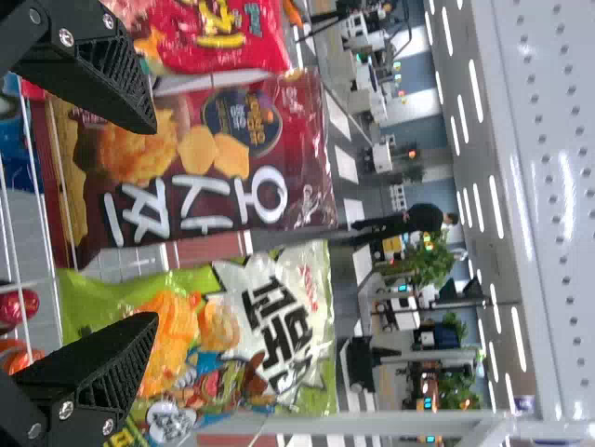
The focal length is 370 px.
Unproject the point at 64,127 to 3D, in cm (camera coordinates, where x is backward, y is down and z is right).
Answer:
(-29.2, -7.6, -19.1)

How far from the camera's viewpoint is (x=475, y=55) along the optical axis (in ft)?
1.000

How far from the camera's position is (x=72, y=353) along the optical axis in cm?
12.0

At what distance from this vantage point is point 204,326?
0.300 m

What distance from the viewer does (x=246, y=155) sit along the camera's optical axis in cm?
31.9

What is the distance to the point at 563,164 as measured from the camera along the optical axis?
27.1 cm

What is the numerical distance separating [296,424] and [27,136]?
355 mm

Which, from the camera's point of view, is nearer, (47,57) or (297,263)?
(47,57)

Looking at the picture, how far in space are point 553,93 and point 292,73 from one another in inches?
8.53

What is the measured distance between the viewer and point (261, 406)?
338mm

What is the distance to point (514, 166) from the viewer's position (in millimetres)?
282

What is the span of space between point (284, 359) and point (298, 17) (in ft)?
5.155

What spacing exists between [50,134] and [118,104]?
21.4 cm

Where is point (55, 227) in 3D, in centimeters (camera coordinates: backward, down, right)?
(-29.9, 0.5, -20.3)

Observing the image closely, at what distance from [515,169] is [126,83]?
0.274 metres

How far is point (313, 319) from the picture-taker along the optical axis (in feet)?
1.117

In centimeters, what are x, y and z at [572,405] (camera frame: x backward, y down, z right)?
(-28.1, 14.3, 20.9)

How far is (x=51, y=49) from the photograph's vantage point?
97 millimetres

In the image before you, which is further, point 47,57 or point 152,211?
point 152,211

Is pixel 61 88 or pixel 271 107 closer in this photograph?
pixel 61 88

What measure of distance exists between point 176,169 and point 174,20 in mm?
125
